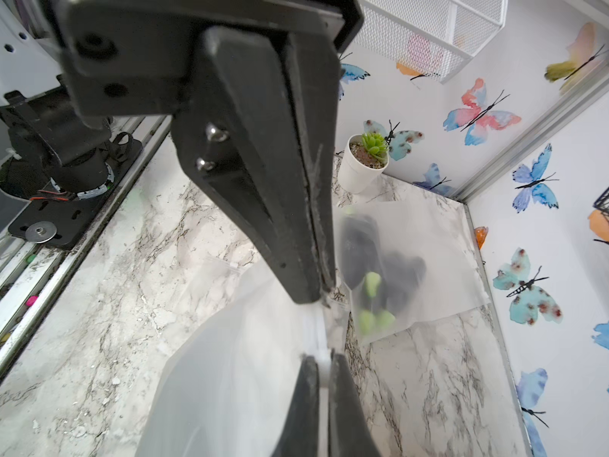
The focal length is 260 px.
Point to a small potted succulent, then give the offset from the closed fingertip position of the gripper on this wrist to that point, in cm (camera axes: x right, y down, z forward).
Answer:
(365, 162), offset (11.5, -17.0, 39.9)

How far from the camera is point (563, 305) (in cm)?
41.9

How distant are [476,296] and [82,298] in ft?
2.159

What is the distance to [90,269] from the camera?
0.353 metres

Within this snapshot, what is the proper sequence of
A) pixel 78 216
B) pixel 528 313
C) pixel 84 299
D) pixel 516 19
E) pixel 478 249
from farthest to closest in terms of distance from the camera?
1. pixel 478 249
2. pixel 528 313
3. pixel 516 19
4. pixel 78 216
5. pixel 84 299

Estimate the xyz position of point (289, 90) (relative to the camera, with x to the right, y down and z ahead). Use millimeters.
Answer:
(-4, -38, 75)

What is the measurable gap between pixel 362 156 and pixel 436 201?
0.850ft

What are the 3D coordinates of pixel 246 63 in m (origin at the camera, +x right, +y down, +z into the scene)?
(-0.014, -0.039, 0.065)

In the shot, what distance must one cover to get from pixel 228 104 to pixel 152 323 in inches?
14.07

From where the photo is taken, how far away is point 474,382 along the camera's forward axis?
42.1 centimetres

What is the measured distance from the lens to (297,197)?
0.248 feet

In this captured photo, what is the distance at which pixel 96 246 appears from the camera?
36.8cm

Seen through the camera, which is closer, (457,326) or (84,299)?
(84,299)

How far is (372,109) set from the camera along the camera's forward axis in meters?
0.569

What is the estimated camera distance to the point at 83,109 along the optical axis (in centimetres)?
6.4

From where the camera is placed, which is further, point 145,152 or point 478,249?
point 478,249

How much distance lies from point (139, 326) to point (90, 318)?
5.4 centimetres

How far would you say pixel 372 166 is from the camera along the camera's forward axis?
1.639ft
